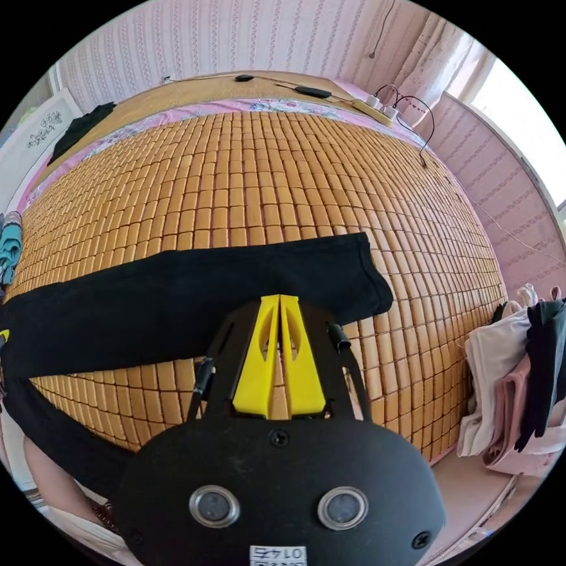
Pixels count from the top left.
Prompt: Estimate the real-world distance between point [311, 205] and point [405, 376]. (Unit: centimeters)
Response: approx 29.1cm

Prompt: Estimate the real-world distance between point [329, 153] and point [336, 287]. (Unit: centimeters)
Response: approx 31.6cm

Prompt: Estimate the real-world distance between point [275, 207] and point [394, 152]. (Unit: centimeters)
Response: approx 47.2cm

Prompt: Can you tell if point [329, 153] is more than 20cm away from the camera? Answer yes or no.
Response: Yes

